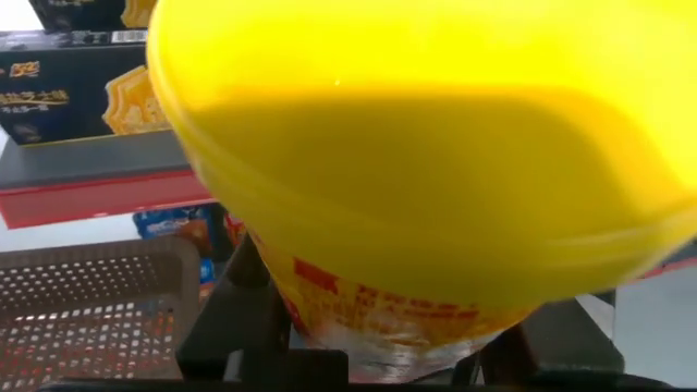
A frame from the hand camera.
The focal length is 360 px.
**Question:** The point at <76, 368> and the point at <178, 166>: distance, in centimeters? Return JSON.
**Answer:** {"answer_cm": 23}

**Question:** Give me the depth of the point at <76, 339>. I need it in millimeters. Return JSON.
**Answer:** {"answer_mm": 369}

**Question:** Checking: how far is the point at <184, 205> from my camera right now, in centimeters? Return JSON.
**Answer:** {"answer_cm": 38}

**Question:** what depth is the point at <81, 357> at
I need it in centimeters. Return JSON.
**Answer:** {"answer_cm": 36}

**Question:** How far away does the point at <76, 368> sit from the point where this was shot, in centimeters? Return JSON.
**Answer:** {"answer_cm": 36}

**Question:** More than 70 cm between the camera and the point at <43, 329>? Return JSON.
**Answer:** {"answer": false}

